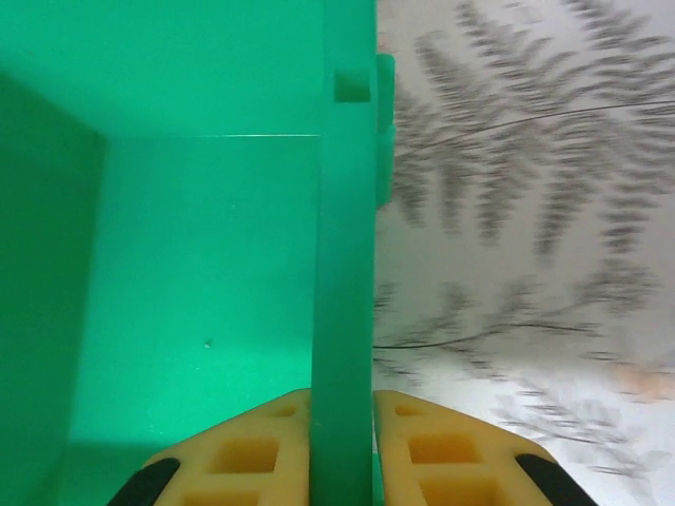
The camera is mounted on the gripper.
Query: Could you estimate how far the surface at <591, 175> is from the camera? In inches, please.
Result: Approx. 5.3 in.
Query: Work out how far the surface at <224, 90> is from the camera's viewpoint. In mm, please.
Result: Approx. 132 mm.
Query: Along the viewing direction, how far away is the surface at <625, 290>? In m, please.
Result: Approx. 0.127 m.
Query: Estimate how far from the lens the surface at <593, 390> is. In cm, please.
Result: Approx. 12.5 cm.
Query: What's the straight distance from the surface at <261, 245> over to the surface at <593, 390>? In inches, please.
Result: Approx. 4.6 in.
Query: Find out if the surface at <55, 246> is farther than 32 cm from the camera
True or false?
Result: False.
